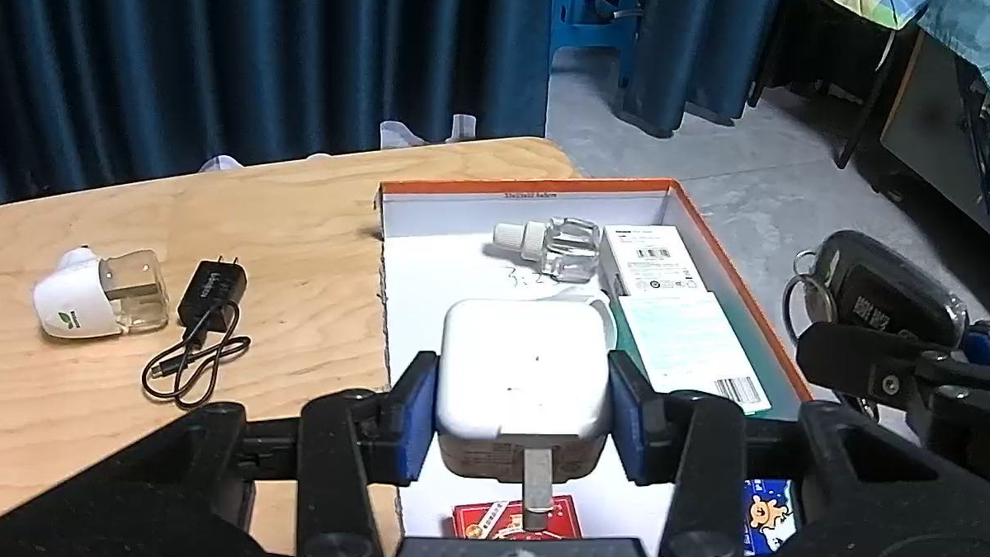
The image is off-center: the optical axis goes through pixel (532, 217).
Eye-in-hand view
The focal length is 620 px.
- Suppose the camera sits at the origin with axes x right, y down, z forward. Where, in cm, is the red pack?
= (-2.5, 14.4, 27.5)
